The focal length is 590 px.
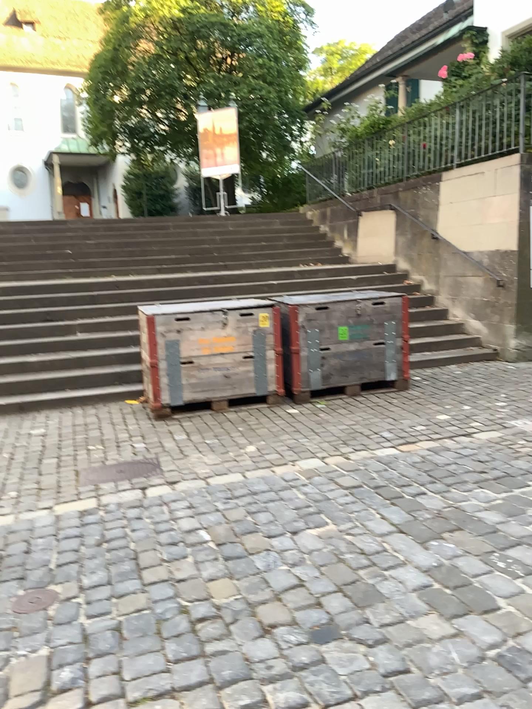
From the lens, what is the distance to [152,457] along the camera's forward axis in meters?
4.09

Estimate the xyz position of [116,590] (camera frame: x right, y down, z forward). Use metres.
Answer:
(-0.62, 1.02, 2.46)

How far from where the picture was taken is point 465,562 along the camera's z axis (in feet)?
8.22

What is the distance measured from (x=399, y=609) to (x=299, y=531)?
0.78 meters

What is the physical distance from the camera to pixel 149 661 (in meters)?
2.01

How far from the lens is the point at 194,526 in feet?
9.88

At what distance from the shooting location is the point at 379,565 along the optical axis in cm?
255

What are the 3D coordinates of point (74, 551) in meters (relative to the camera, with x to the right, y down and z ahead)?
(-0.91, 0.98, 2.83)

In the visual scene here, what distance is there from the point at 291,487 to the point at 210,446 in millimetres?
987

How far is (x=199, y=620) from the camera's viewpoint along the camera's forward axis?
2205mm

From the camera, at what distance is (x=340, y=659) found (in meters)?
1.95

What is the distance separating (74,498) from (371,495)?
5.64 feet

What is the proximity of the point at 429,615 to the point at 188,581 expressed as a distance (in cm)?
99

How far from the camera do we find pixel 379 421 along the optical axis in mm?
4750

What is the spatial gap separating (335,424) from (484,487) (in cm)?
159

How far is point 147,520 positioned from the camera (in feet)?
10.2

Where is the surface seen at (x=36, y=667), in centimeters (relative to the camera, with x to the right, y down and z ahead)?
(-78, 109, 200)
